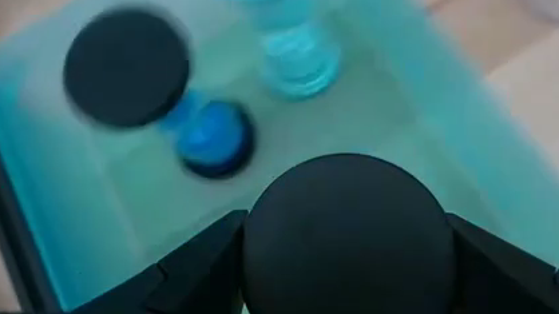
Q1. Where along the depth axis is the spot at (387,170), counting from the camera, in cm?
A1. 9.3

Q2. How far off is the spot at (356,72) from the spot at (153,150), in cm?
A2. 12.5

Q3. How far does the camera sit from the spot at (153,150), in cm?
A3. 25.5

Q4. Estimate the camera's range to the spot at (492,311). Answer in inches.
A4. 2.9

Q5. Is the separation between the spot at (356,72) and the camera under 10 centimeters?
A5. No.

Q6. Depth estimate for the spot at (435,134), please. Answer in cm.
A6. 22.7

